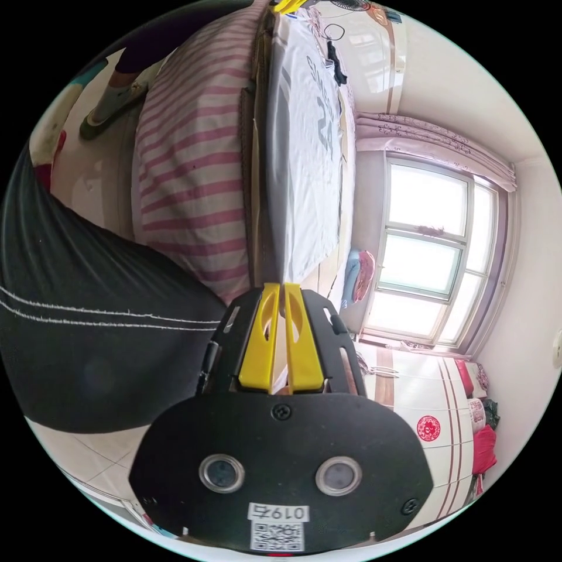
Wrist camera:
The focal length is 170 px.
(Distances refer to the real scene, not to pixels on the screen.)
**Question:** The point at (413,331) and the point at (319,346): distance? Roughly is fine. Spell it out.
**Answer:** Four hundred nine centimetres.

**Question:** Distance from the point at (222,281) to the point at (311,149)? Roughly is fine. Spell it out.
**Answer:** Thirty-six centimetres.

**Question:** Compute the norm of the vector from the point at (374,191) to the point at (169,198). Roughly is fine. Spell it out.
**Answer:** Two hundred sixty-eight centimetres.

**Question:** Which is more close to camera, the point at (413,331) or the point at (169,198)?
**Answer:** The point at (169,198).

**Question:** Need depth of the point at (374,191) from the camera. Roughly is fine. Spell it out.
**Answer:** One hundred ninety-eight centimetres.

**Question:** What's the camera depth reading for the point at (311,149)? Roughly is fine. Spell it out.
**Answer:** Thirty-one centimetres.

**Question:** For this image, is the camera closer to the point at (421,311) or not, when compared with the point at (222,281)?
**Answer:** No.

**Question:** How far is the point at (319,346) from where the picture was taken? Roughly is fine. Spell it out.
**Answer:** Seven centimetres.

